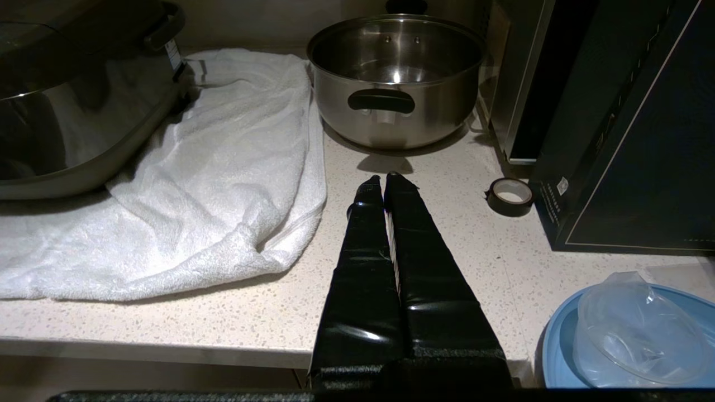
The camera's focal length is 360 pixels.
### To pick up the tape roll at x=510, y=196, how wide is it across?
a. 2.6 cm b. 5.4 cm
b

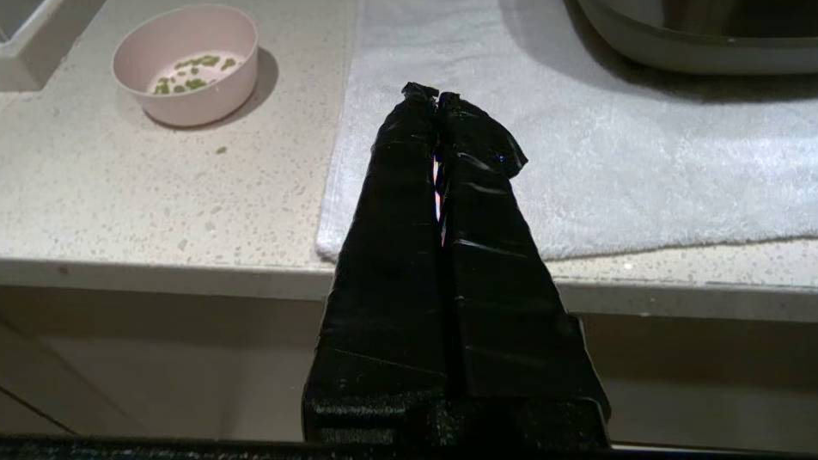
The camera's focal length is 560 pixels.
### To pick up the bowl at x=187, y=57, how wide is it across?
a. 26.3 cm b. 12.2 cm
b

